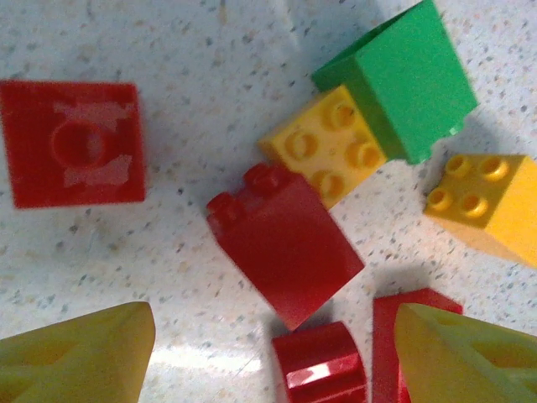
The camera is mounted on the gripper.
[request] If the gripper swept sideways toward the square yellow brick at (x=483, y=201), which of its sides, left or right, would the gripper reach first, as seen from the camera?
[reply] left
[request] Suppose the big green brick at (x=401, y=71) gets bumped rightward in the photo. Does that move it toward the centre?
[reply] no
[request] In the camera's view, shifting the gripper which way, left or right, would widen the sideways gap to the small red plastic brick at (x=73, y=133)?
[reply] right
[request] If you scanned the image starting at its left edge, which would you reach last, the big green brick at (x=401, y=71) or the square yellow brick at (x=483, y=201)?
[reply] the square yellow brick
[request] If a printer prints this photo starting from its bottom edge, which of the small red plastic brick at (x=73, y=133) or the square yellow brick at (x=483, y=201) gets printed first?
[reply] the square yellow brick
